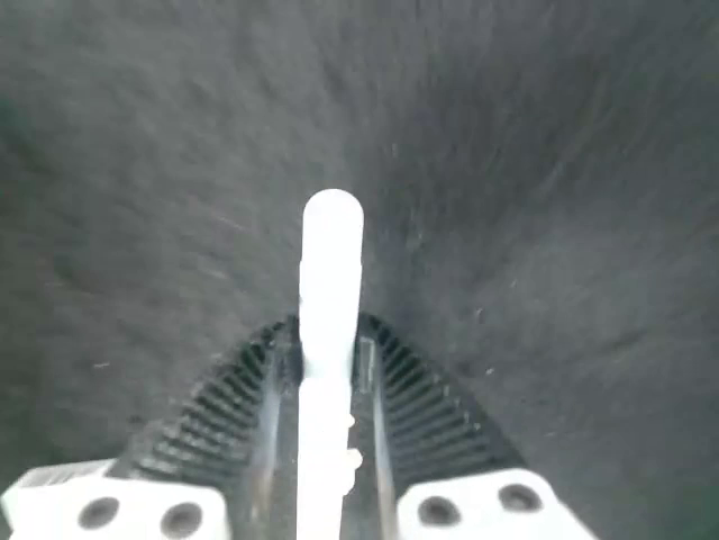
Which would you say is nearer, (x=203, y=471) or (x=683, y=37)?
(x=203, y=471)

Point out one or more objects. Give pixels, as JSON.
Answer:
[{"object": "white pen", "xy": [331, 259]}]

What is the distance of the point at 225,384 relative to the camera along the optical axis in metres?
0.10

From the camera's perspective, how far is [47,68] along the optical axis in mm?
152

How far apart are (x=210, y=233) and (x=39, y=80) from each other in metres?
0.07

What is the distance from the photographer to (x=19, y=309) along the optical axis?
183 mm

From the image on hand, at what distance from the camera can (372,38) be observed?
0.14m

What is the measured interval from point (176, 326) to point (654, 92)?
0.544ft

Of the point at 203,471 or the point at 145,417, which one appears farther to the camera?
the point at 145,417

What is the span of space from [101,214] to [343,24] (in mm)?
97

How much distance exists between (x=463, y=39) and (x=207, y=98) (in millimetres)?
75

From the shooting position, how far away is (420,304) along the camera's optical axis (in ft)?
0.56

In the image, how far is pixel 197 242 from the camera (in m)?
0.17

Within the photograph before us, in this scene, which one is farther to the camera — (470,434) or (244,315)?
(244,315)

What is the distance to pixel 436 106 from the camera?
0.15 m

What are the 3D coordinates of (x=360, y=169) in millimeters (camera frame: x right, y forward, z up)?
(2, 156, 29)

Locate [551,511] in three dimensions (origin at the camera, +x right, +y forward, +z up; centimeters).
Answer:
(2.8, 7.4, -3.5)

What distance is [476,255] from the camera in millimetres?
163
